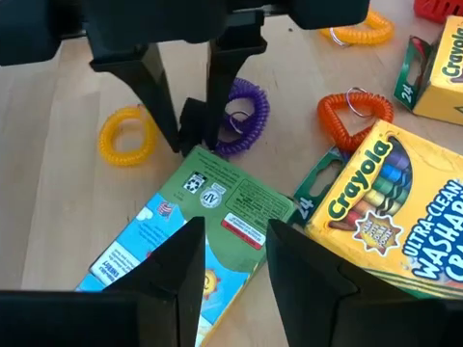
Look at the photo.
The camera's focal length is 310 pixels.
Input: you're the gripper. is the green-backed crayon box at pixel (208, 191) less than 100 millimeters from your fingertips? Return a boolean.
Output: True
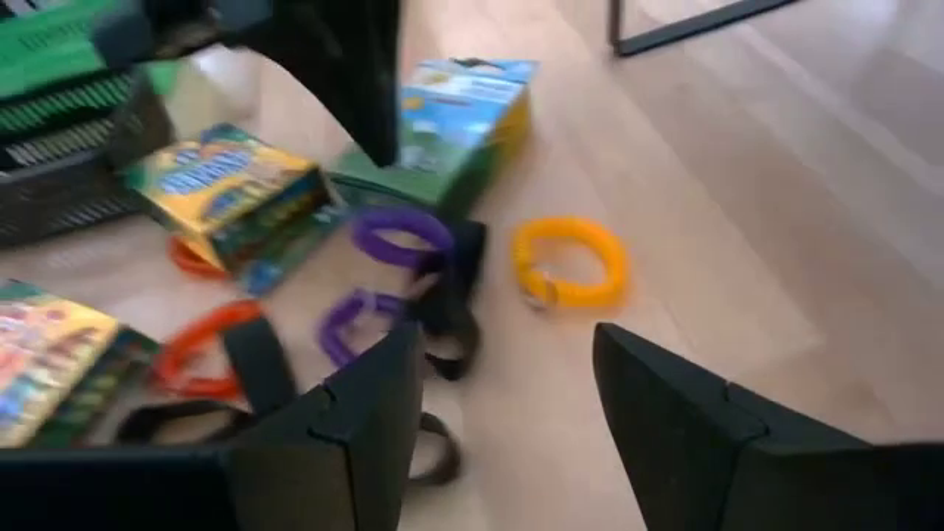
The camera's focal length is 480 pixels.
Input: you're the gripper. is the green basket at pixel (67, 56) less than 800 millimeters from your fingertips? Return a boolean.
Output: True
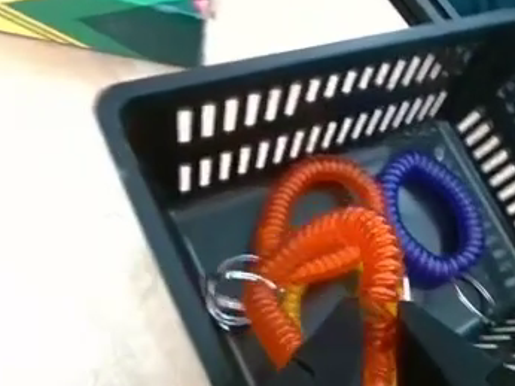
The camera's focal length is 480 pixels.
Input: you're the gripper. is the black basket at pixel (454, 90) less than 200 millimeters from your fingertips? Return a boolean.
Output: True
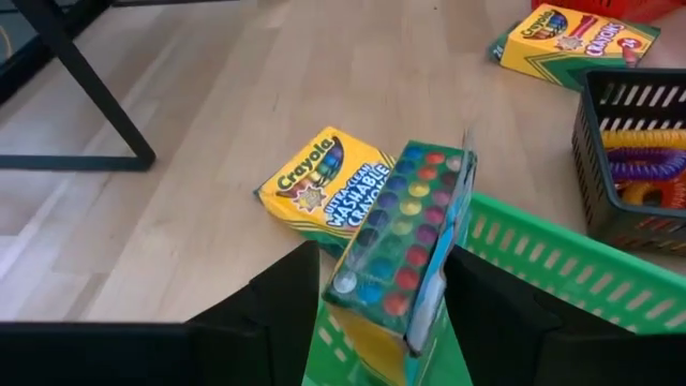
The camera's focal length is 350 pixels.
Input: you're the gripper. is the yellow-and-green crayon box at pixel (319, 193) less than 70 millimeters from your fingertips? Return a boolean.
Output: False
